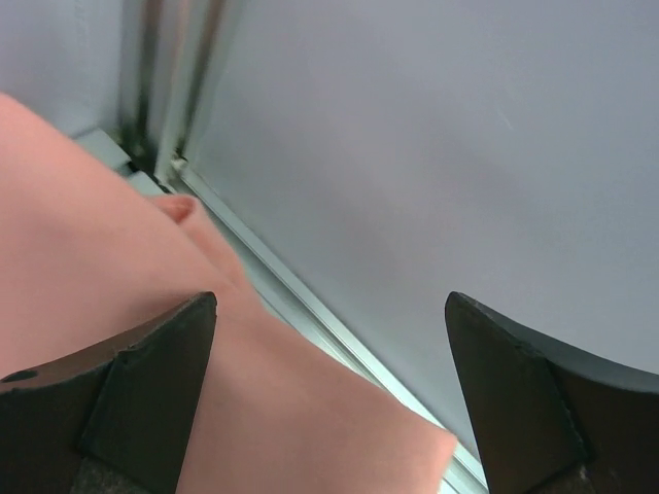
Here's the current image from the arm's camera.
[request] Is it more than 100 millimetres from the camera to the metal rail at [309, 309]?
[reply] yep
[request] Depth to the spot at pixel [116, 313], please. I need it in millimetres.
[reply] 134 millimetres
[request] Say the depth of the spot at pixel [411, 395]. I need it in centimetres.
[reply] 24.8 centimetres
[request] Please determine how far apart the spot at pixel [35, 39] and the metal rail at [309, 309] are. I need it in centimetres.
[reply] 17.2 centimetres
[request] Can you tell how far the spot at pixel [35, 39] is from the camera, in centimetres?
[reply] 13.7 centimetres
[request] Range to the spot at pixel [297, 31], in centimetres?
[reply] 13.5 centimetres
